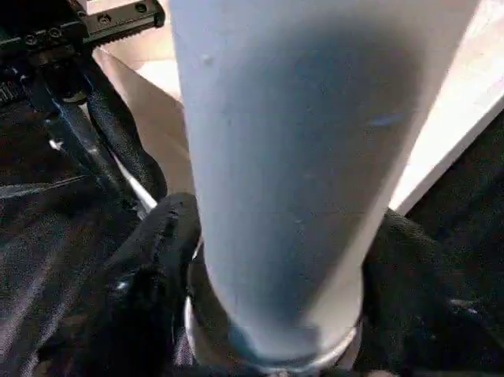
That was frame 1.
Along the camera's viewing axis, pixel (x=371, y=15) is 36 mm out.
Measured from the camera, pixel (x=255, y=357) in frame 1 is 78 mm away.
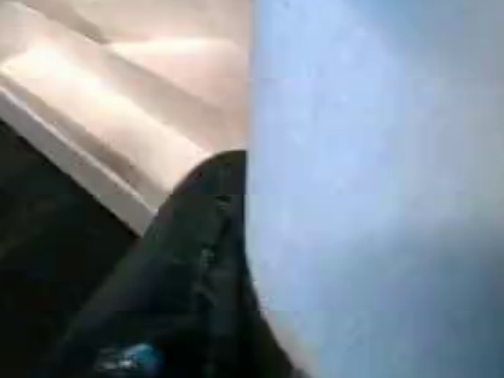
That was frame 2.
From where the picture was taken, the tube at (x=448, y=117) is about 65 mm away.
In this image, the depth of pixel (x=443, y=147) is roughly 66 mm.
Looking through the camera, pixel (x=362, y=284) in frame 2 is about 71 mm away.
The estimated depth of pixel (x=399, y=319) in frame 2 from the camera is 70 mm.
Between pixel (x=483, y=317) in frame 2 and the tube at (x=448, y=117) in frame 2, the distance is 20 mm.
